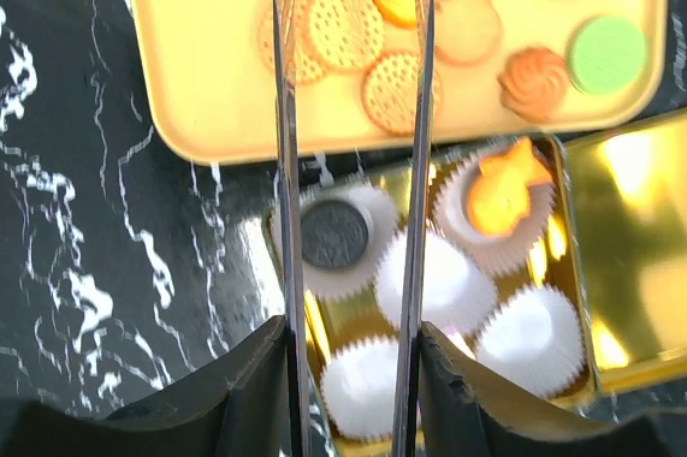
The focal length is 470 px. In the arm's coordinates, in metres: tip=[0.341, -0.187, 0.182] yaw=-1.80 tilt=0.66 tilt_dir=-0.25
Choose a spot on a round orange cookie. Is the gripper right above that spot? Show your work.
Round orange cookie: at (347, 31)
Going straight down, the gripper lands at: (351, 254)
Error right in the image ≈ -0.004 m
Error up in the image ≈ 0.127 m
Image right, in the arm's axes = (cos(yaw), sin(yaw)) = (cos(-1.80), sin(-1.80)) = (-0.227, -0.974)
Image up, in the arm's axes = (-sin(yaw), cos(yaw)) = (0.974, -0.227)
Move = error right × image right + error up × image up = -0.004 × (-0.227, -0.974) + 0.127 × (0.974, -0.227) = (0.125, -0.025) m
Target = tip + move = (0.341, -0.187) + (0.125, -0.025) = (0.466, -0.212) m
Distance to move = √(0.125² + (-0.025)²) = 0.127 m
Lined up (within 0.02 m)? 0.127 ≥ 0.02, so no
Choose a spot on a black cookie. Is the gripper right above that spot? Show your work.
Black cookie: at (336, 230)
Going straight down, the gripper lands at: (351, 254)
Error right in the image ≈ -0.009 m
Error up in the image ≈ 0.014 m
Image right, in the arm's axes = (cos(yaw), sin(yaw)) = (cos(-1.80), sin(-1.80)) = (-0.227, -0.974)
Image up, in the arm's axes = (-sin(yaw), cos(yaw)) = (0.974, -0.227)
Move = error right × image right + error up × image up = -0.009 × (-0.227, -0.974) + 0.014 × (0.974, -0.227) = (0.016, 0.006) m
Target = tip + move = (0.341, -0.187) + (0.016, 0.006) = (0.357, -0.181) m
Distance to move = √(0.016² + 0.006²) = 0.017 m
Lined up (within 0.02 m)? 0.017 < 0.02, so yes
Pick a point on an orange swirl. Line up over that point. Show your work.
Orange swirl: at (533, 79)
Going straight down, the gripper lands at: (351, 254)
Error right in the image ≈ 0.107 m
Error up in the image ≈ 0.105 m
Image right, in the arm's axes = (cos(yaw), sin(yaw)) = (cos(-1.80), sin(-1.80)) = (-0.227, -0.974)
Image up, in the arm's axes = (-sin(yaw), cos(yaw)) = (0.974, -0.227)
Move = error right × image right + error up × image up = 0.107 × (-0.227, -0.974) + 0.105 × (0.974, -0.227) = (0.078, -0.128) m
Target = tip + move = (0.341, -0.187) + (0.078, -0.128) = (0.419, -0.315) m
Distance to move = √(0.078² + (-0.128)²) = 0.150 m
Lined up to begin with (within 0.02 m)? 0.150 ≥ 0.02, so no
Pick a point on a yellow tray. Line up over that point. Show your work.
Yellow tray: at (659, 185)
Going straight down, the gripper lands at: (351, 254)
Error right in the image ≈ 0.203 m
Error up in the image ≈ 0.045 m
Image right, in the arm's axes = (cos(yaw), sin(yaw)) = (cos(-1.80), sin(-1.80)) = (-0.227, -0.974)
Image up, in the arm's axes = (-sin(yaw), cos(yaw)) = (0.974, -0.227)
Move = error right × image right + error up × image up = 0.203 × (-0.227, -0.974) + 0.045 × (0.974, -0.227) = (-0.002, -0.208) m
Target = tip + move = (0.341, -0.187) + (-0.002, -0.208) = (0.339, -0.395) m
Distance to move = √((-0.002)² + (-0.208)²) = 0.208 m
Lined up to begin with (within 0.02 m)? 0.208 ≥ 0.02, so no
